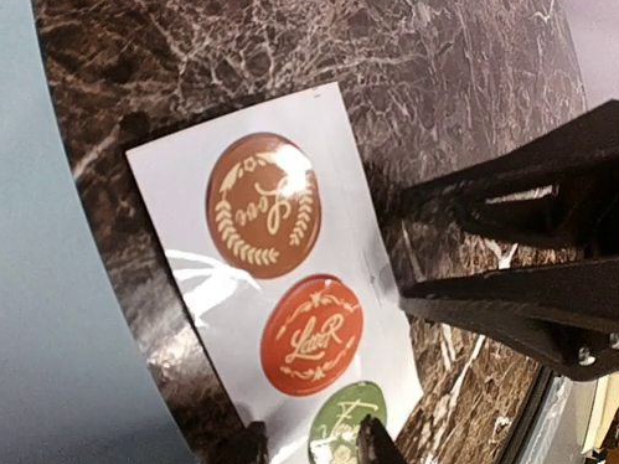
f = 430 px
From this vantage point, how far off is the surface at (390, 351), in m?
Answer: 0.134
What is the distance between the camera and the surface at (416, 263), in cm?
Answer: 14.5
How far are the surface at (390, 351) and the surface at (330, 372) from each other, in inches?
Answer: 1.1
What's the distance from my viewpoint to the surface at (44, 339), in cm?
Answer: 6.2
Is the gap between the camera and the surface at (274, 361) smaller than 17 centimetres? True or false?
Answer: true
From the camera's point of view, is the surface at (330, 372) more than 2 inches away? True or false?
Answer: true
